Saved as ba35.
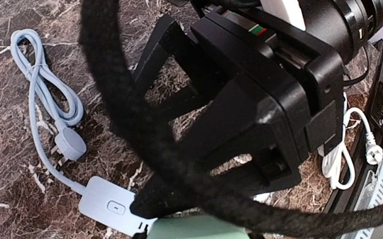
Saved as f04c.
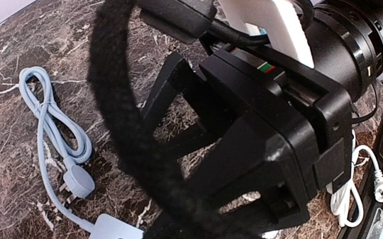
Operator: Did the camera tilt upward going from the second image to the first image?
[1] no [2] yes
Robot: [1]
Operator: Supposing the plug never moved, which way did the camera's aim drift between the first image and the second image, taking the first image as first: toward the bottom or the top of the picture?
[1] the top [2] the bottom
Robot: [1]
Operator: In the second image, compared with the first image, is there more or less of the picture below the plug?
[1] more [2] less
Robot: [2]
